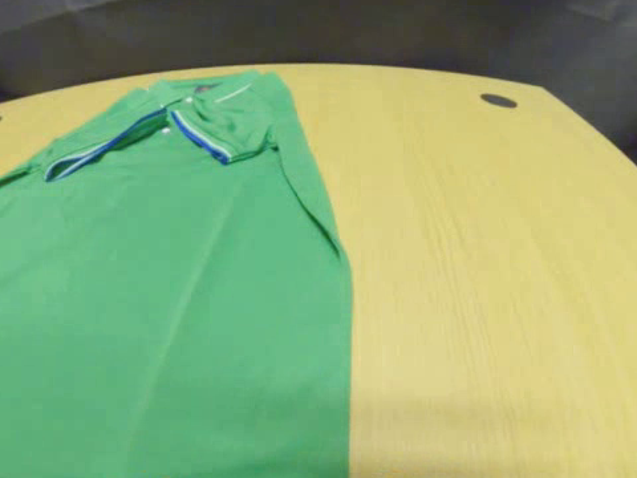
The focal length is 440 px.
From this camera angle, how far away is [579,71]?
613mm

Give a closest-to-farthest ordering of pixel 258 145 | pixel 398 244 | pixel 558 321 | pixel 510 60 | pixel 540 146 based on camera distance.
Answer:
pixel 558 321 → pixel 398 244 → pixel 258 145 → pixel 540 146 → pixel 510 60

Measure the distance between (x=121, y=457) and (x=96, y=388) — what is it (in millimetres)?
47

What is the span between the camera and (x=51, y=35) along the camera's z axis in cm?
59.6

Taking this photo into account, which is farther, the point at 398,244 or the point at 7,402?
the point at 398,244

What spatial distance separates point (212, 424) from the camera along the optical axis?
0.569 feet

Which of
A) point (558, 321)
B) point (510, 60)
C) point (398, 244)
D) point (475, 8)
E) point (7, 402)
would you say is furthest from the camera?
point (510, 60)

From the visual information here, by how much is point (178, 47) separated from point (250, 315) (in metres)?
0.64

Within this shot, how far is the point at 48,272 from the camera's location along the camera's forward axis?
257 millimetres

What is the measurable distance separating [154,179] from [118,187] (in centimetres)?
3.3

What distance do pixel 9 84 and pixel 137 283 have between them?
2.555ft

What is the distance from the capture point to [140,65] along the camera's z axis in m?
0.67

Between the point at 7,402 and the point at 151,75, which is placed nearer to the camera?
the point at 7,402

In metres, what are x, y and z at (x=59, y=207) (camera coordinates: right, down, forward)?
(-0.224, -0.039, 0.323)

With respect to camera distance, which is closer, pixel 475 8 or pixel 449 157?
pixel 449 157

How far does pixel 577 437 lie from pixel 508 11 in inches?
28.03

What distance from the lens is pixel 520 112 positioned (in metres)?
0.53

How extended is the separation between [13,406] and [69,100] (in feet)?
2.08

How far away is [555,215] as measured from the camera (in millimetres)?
321

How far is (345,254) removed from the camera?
271mm

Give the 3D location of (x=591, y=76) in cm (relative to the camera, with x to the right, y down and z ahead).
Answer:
(50.5, -36.5, 61.2)

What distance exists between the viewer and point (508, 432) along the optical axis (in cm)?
17.0

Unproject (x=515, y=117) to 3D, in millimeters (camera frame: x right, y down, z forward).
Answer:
(261, -191, 502)
